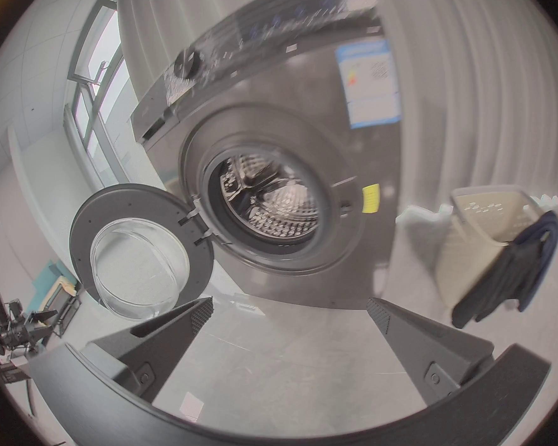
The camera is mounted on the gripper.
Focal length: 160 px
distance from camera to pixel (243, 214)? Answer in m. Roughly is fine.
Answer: approx. 0.64 metres
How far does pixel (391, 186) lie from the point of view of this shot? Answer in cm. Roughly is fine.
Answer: approx. 23 centimetres
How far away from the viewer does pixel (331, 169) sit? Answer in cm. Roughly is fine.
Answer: approx. 26 centimetres
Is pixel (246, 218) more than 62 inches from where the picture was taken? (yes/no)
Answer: no
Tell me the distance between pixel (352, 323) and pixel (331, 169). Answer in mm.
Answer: approx. 557 millimetres
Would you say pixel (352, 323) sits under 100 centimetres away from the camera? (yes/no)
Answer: yes
